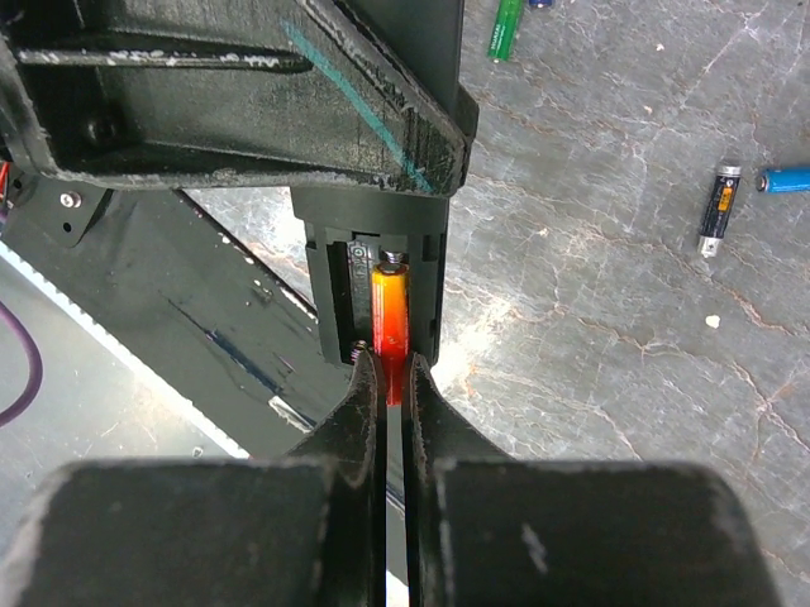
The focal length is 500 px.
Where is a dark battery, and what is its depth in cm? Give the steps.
Position in the image: (727, 182)
Opposite edges: (704, 257), (731, 166)
Size in the image = sqrt((731 - 704)^2 + (257 - 166)^2) = 95 px
Real size ≈ 4.3 cm
Distance from the camera = focal length * real size / size in the image = 500 * 4.3 / 95 = 22.6 cm
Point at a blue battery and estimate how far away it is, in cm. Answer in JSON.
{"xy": [775, 180], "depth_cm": 22.0}
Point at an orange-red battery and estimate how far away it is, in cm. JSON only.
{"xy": [389, 277], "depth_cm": 12.5}
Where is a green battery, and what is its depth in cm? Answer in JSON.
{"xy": [508, 24], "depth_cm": 22.4}
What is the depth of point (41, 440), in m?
0.39
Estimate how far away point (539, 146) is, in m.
0.24
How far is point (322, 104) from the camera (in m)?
0.09
